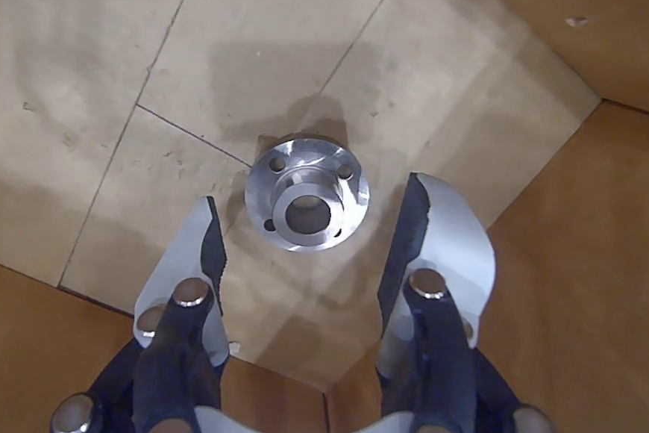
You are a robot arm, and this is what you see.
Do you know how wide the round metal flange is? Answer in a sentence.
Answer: A grasp on the round metal flange requires a jaw opening of about 0.054 m.
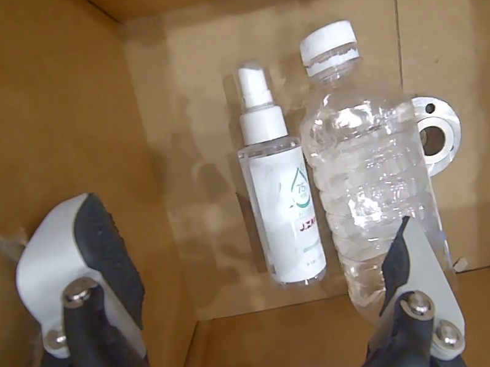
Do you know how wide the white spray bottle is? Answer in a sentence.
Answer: A grasp on the white spray bottle requires a jaw opening of about 0.037 m.
